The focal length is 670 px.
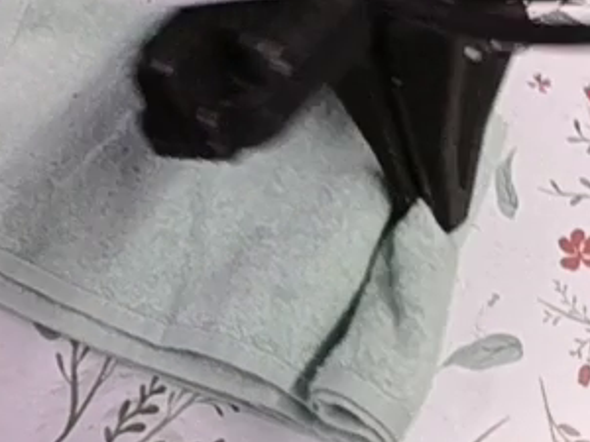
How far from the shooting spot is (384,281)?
0.696 feet

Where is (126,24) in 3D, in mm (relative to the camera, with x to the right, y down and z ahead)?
(-74, -83, 276)

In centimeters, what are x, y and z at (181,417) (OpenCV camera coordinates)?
(-3.7, 6.2, 20.7)

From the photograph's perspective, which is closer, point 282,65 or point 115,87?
point 282,65

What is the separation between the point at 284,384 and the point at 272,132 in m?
0.104

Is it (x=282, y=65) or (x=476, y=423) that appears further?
(x=476, y=423)

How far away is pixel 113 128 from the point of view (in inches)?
9.98

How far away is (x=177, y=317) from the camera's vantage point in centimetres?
21.9

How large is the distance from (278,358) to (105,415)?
6.0 cm

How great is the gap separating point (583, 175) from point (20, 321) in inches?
8.70

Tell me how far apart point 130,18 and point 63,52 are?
3.2cm

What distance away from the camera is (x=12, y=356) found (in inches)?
8.41

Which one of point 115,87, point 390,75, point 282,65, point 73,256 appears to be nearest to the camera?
point 282,65

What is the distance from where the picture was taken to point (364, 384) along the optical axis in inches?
7.55

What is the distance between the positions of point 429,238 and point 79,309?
12.1 centimetres

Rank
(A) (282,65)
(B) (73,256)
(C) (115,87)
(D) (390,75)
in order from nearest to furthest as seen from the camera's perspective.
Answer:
(A) (282,65)
(D) (390,75)
(B) (73,256)
(C) (115,87)

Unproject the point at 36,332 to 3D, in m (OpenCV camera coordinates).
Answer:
(-0.089, 0.038, 0.217)

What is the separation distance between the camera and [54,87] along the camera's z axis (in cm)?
26.2

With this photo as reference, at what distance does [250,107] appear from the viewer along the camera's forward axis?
115 millimetres

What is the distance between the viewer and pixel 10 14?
0.281m

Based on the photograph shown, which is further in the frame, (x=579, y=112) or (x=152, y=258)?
(x=579, y=112)

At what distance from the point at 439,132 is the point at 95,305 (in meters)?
0.127

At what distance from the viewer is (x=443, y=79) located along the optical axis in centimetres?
17.9
